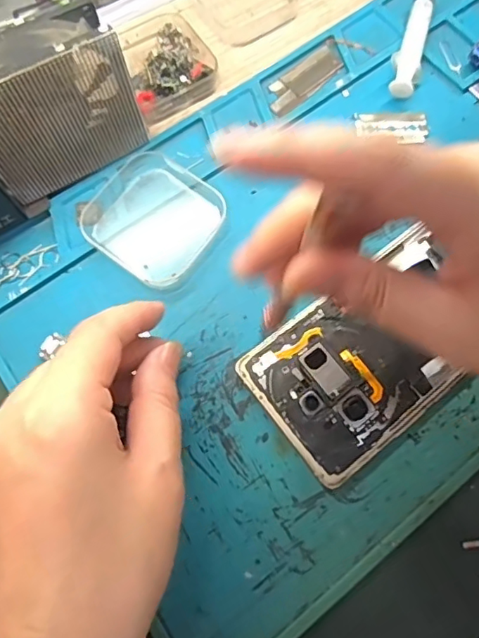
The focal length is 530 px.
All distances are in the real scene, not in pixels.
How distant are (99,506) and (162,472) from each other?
29mm

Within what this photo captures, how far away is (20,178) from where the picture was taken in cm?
28.0

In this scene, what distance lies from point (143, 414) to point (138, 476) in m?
0.029

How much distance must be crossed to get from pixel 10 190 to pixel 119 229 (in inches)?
2.26

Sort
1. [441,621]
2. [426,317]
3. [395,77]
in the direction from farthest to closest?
[395,77] → [441,621] → [426,317]

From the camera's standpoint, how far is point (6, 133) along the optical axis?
25.3 centimetres

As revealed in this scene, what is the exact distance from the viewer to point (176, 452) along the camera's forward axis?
208 mm

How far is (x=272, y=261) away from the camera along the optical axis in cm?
18.4

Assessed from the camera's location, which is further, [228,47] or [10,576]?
[228,47]

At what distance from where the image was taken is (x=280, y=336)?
272mm

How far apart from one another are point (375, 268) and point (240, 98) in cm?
19.6

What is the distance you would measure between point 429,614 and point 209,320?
0.547 ft

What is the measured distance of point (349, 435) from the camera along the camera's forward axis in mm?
255

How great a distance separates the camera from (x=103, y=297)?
0.948ft

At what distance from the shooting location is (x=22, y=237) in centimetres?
30.1

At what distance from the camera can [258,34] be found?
342 millimetres

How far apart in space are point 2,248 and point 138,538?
188mm

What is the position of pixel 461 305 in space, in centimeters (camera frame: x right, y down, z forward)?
(7.0, -0.5, 16.4)

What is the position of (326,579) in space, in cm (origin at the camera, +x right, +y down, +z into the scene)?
(3.9, 11.4, 24.5)

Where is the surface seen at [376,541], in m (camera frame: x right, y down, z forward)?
(0.063, 0.099, 0.247)

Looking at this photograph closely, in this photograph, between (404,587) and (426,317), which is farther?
(404,587)

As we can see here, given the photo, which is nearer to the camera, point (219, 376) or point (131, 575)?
point (131, 575)

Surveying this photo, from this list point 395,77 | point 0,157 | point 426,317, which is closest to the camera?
point 426,317
